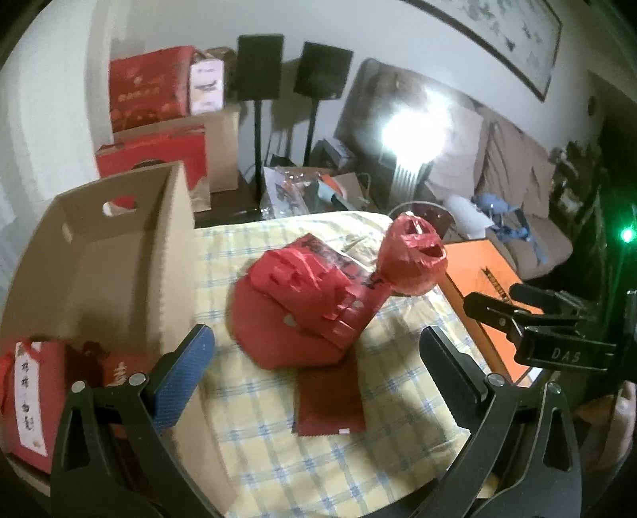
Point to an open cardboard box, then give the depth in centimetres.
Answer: x=119, y=259, 27.7 cm
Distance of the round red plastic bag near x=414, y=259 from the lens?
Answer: 27.5 cm
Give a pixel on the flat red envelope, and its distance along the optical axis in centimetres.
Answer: x=330, y=403, 21.0 cm
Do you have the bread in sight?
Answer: No
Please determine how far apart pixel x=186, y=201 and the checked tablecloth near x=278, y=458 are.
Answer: 32.6 cm
